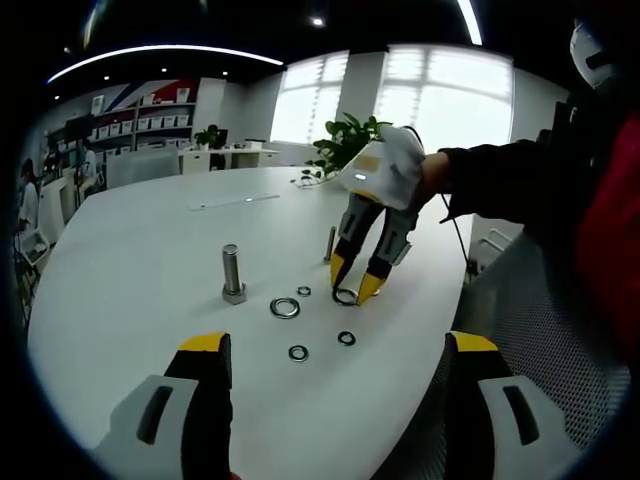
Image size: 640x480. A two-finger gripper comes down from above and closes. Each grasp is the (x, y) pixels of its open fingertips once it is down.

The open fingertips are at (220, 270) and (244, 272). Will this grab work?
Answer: Yes

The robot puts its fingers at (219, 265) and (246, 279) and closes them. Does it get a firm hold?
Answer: Yes

